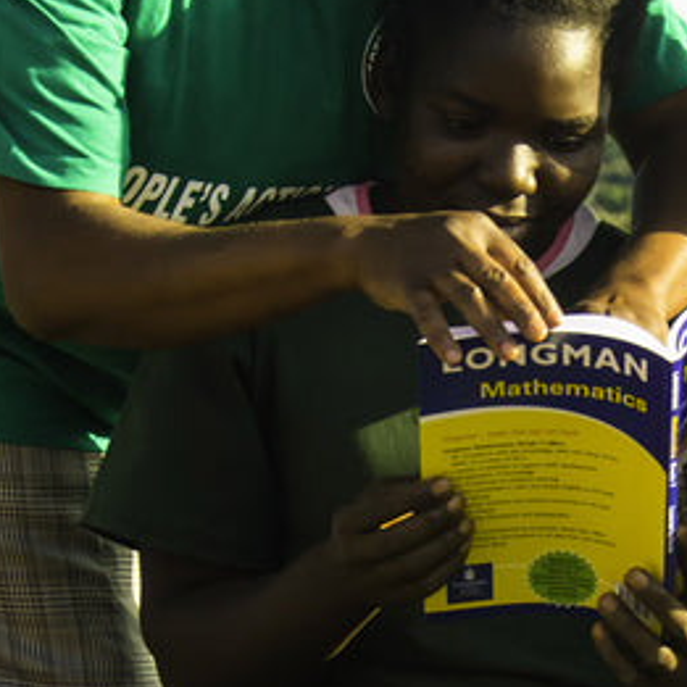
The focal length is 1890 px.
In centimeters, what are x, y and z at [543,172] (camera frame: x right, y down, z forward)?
(25, -21, 231)

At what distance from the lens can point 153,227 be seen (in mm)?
2154

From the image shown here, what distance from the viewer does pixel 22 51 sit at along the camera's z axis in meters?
2.23

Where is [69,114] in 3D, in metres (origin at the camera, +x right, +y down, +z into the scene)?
(-0.32, -0.27, 2.22)

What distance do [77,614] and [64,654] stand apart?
6 centimetres

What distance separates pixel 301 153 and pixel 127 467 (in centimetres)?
55

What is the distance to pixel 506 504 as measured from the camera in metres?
2.06

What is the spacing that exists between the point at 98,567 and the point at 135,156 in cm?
63

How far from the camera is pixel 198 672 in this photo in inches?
87.2

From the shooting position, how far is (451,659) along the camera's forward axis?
2.21 m

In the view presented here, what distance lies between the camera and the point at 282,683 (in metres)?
2.20

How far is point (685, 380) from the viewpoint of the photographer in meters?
2.06

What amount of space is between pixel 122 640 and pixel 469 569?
0.81 metres

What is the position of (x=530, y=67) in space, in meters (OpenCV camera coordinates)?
(0.23, -0.34, 2.29)

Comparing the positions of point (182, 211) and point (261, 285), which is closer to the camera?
point (261, 285)

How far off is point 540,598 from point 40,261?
68 cm

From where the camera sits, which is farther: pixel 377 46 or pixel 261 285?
pixel 377 46

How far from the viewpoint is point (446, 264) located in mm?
1905

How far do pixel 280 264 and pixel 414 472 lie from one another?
14.3 inches

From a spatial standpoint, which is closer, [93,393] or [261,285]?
[261,285]

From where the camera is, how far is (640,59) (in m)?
2.64
